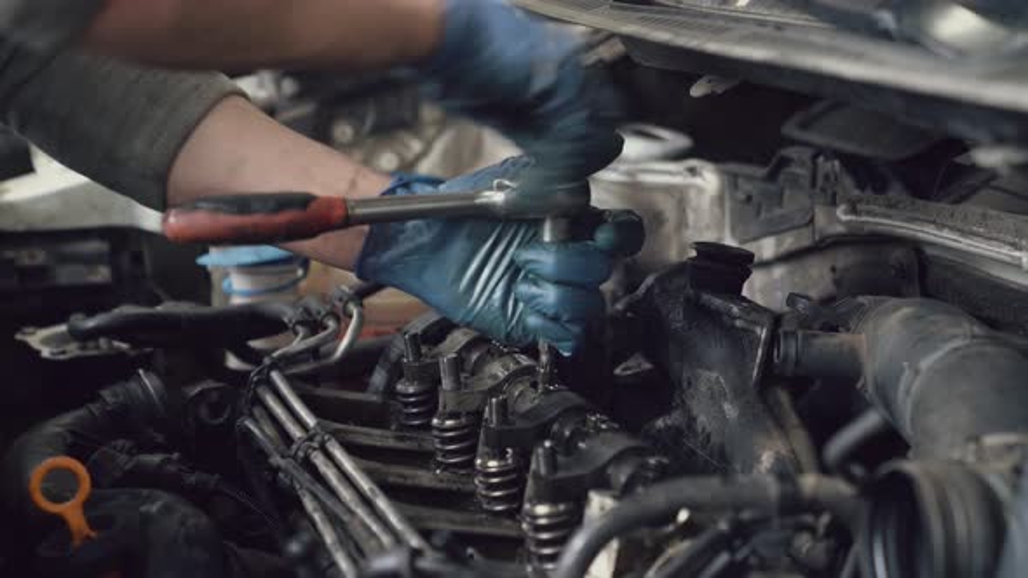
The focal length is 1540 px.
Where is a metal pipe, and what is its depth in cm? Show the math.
Position in the image: (351, 467)
Opposite edges: (269, 373), (420, 549)
Size in pixels = √((420 − 269)² + (549 − 373)²) = 232 px
True size ≈ 12.9 cm
Distance = focal length × true size ÷ size in pixels = 1540 × 12.9 ÷ 232 = 85.6 cm
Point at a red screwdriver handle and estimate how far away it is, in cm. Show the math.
Position in the image: (255, 218)
Opposite edges: (164, 225), (349, 211)
Size in pixels = √((349 − 164)² + (225 − 211)²) = 186 px
True size ≈ 10.3 cm
Distance = focal length × true size ÷ size in pixels = 1540 × 10.3 ÷ 186 = 85.3 cm
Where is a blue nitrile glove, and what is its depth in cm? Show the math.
Position in the image: (500, 265)
Opposite edges: (365, 244), (605, 279)
Size in pixels = √((605 − 365)² + (279 − 244)²) = 243 px
True size ≈ 15.5 cm
Distance = focal length × true size ÷ size in pixels = 1540 × 15.5 ÷ 243 = 98.2 cm
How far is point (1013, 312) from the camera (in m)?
0.891
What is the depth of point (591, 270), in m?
0.934
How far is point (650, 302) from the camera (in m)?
0.975
